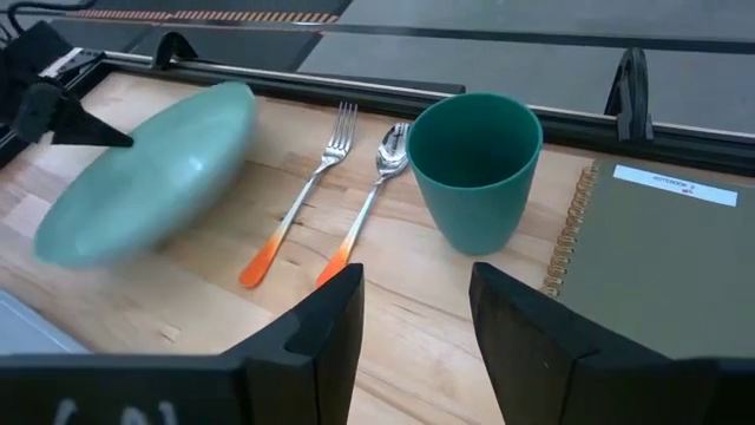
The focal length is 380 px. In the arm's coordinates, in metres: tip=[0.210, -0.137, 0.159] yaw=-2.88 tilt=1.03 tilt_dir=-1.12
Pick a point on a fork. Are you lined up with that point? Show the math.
Fork: at (287, 221)
Going straight down, the gripper lands at: (476, 400)
Offset right in the image: about -0.149 m
Offset up in the image: about 0.157 m
Image right, in the arm's axes = (cos(yaw), sin(yaw)) = (cos(-2.88), sin(-2.88)) = (-0.966, -0.259)
Image up, in the arm's axes = (-sin(yaw), cos(yaw)) = (0.259, -0.966)
Move = offset right * image right + offset up * image up = -0.149 * (-0.966, -0.259) + 0.157 * (0.259, -0.966) = (0.185, -0.113) m
Target = tip + move = (0.210, -0.137) + (0.185, -0.113) = (0.395, -0.250) m
Length of the move = sqrt(0.185^2 + (-0.113)^2) = 0.217 m
Lined up (within 0.02 m)? 0.217 >= 0.02, so no
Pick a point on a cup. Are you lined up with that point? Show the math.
Cup: at (473, 165)
Going straight down, the gripper lands at: (476, 400)
Offset right in the image: about 0.023 m
Offset up in the image: about 0.146 m
Image right, in the arm's axes = (cos(yaw), sin(yaw)) = (cos(-2.88), sin(-2.88)) = (-0.966, -0.259)
Image up, in the arm's axes = (-sin(yaw), cos(yaw)) = (0.259, -0.966)
Move = offset right * image right + offset up * image up = 0.023 * (-0.966, -0.259) + 0.146 * (0.259, -0.966) = (0.016, -0.147) m
Target = tip + move = (0.210, -0.137) + (0.016, -0.147) = (0.226, -0.284) m
Length of the move = sqrt(0.016^2 + (-0.147)^2) = 0.148 m
Lined up (within 0.02 m)? 0.148 >= 0.02, so no
